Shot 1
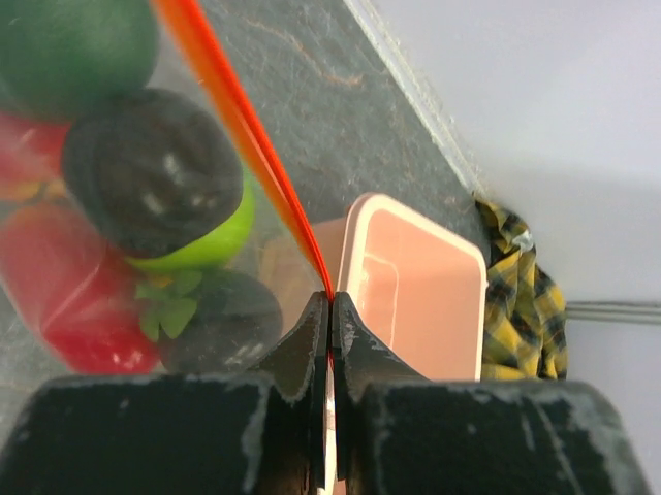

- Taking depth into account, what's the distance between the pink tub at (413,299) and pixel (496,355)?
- 30.8 centimetres
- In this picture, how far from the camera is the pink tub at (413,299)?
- 49.1 centimetres
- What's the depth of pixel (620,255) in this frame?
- 77.4 centimetres
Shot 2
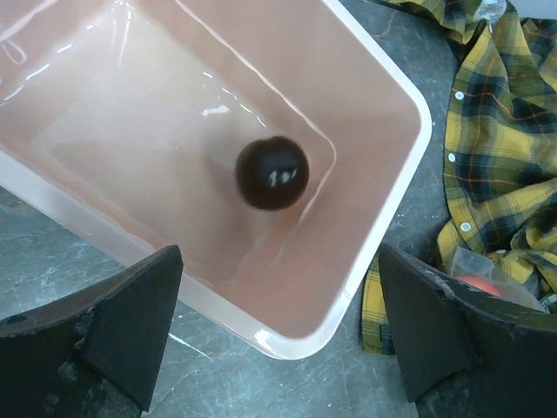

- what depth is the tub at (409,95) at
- 25.0 centimetres
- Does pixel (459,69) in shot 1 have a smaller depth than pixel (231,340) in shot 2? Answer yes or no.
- no
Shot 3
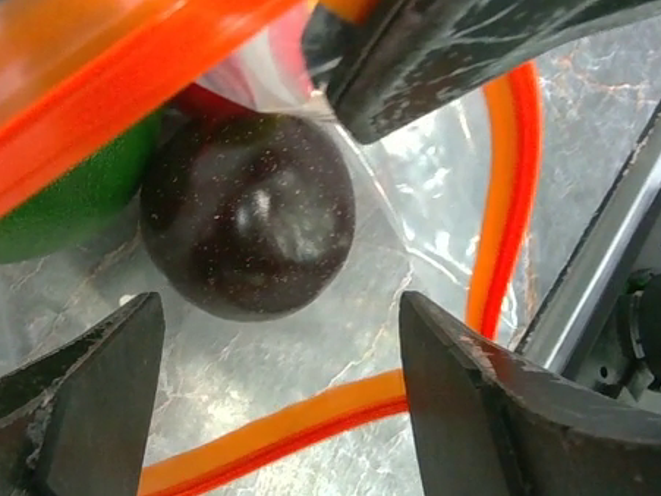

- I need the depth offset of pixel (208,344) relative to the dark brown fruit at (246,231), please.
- 6.0 centimetres
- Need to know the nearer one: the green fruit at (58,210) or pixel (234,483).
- the green fruit at (58,210)
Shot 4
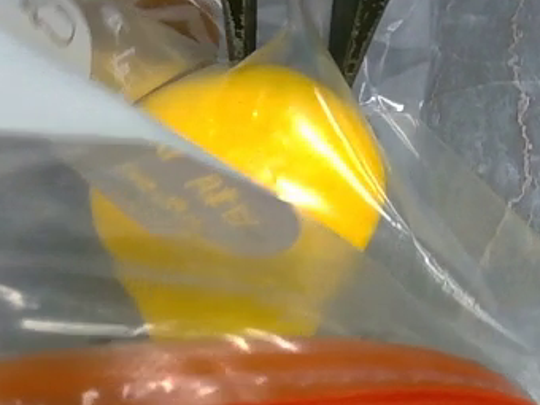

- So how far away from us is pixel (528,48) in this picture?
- 25.3 centimetres
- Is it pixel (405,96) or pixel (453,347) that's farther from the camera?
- pixel (405,96)
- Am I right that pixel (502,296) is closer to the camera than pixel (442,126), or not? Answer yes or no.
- yes
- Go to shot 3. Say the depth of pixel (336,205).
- 16.6 centimetres
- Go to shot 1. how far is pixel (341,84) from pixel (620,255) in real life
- 64.9 centimetres
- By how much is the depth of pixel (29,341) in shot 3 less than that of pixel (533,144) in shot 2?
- 28.9 centimetres
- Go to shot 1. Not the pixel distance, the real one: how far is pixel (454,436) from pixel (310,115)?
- 45.5 centimetres
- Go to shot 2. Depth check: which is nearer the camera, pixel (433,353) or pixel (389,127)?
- pixel (433,353)
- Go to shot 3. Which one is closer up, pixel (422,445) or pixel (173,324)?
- pixel (422,445)
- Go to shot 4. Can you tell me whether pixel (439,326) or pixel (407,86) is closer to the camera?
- pixel (439,326)
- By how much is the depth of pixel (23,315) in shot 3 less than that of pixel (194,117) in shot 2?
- 14.5 centimetres
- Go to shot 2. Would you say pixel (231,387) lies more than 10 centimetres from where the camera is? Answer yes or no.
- yes
